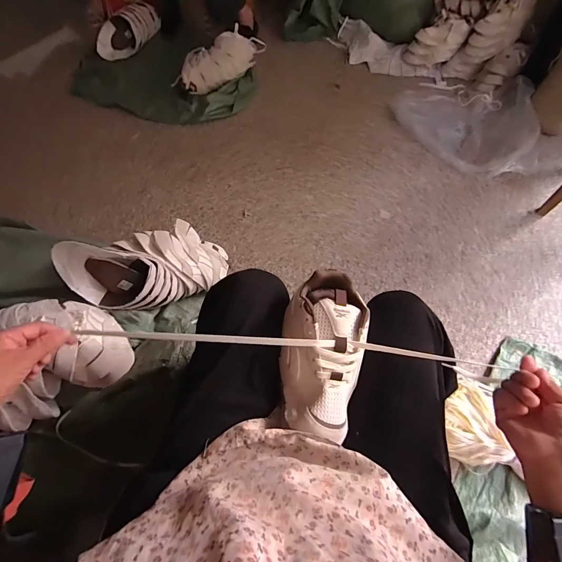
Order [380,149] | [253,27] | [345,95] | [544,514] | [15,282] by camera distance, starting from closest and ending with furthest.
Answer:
1. [544,514]
2. [15,282]
3. [380,149]
4. [345,95]
5. [253,27]

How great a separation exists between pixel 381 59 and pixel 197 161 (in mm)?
994

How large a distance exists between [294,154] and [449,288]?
2.315ft

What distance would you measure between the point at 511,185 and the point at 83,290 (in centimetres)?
136.8

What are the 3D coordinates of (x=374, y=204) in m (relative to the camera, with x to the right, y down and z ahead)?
(0.311, -0.257, 1.078)

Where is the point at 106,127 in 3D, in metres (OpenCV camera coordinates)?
(-0.672, -0.593, 1.242)

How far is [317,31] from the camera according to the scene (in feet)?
5.187

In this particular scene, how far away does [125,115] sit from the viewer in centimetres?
128.4

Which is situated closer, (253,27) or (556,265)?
(556,265)

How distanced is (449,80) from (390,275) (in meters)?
1.069

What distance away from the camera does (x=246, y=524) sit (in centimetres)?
23.7

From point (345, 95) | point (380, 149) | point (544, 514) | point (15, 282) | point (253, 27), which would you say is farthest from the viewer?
point (253, 27)

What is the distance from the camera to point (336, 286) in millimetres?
447

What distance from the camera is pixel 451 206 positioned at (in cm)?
107.6

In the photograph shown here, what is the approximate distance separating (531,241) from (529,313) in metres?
0.267

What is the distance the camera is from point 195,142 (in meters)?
1.218

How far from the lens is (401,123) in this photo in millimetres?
1254

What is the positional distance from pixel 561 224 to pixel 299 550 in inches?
50.55

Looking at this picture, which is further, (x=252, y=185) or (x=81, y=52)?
(x=81, y=52)

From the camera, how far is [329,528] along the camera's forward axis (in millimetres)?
263

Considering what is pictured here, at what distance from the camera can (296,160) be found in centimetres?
118.0

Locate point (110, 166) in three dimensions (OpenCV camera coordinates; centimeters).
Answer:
(-60.4, -40.5, 114.3)

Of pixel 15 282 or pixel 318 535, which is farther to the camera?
pixel 15 282
